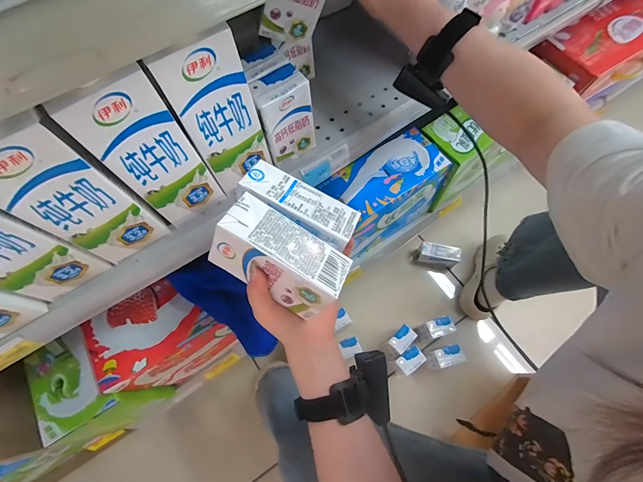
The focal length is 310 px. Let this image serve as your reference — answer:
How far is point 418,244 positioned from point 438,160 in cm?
37.3

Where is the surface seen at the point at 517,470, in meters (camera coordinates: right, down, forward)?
(0.169, 0.198, 0.266)

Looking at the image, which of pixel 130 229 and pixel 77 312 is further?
pixel 77 312

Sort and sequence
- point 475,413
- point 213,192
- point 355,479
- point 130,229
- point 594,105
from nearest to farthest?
point 355,479, point 130,229, point 213,192, point 475,413, point 594,105

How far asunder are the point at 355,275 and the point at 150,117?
0.56 metres

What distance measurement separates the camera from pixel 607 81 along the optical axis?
763mm

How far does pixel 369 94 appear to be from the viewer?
1.549 feet

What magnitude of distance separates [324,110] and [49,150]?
33.3 cm

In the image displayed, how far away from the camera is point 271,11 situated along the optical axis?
34.2 centimetres

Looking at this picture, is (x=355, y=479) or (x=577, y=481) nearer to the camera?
(x=577, y=481)

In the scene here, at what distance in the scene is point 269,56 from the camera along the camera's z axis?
1.172 feet

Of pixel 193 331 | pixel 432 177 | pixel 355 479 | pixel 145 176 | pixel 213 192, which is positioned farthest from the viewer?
pixel 432 177

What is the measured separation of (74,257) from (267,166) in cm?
23.4

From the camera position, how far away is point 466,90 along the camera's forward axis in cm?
33.1

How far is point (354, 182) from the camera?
0.59 m

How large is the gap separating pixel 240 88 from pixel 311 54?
212mm

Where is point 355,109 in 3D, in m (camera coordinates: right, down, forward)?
(0.051, -0.196, 0.461)

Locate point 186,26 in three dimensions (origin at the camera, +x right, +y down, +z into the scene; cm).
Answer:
(-10.5, -16.7, 23.9)

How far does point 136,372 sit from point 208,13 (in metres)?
0.47

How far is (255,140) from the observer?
36.0 centimetres

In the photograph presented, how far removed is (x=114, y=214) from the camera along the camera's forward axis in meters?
0.31

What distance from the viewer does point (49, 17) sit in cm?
18.1

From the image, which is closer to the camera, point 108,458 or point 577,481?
point 577,481
